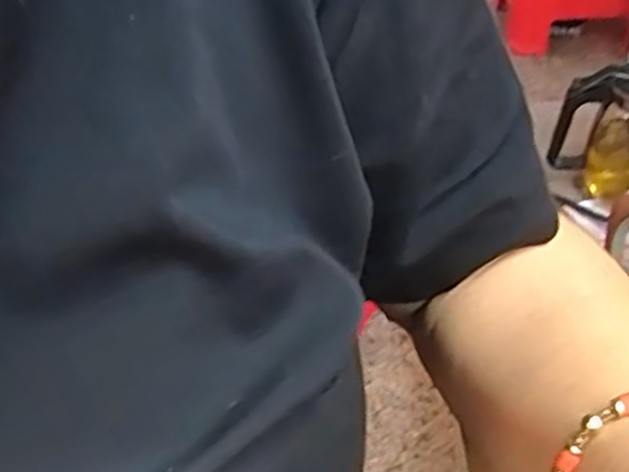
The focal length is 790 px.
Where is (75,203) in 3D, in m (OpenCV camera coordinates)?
(-0.042, -0.005, 0.161)

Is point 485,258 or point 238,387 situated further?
point 485,258

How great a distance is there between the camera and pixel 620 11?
2057mm

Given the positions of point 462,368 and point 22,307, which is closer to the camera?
point 22,307

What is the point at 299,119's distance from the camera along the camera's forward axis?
19.9cm

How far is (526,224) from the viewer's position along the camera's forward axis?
273 mm

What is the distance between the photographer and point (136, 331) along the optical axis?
0.17m

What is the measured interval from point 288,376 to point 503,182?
0.378 feet

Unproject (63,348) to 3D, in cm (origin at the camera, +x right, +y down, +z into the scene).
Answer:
(-4.7, 2.2, 16.7)

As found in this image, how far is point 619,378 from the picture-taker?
8.45 inches

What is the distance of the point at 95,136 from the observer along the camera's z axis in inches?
6.27

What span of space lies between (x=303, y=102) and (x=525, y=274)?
0.12 metres

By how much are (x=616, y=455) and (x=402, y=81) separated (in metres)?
0.12

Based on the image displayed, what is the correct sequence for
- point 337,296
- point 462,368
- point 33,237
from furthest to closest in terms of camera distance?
1. point 462,368
2. point 337,296
3. point 33,237

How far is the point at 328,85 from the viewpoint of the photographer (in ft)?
0.64

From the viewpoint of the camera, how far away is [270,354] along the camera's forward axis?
181 mm

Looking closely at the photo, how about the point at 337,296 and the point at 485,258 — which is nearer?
the point at 337,296

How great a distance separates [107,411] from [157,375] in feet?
0.04

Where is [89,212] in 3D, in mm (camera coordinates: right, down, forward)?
(-40, -4, 162)

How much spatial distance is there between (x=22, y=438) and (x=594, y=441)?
132 millimetres

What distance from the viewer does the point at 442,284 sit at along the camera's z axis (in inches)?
11.46

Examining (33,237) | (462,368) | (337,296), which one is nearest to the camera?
(33,237)

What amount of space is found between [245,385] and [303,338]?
0.02 metres
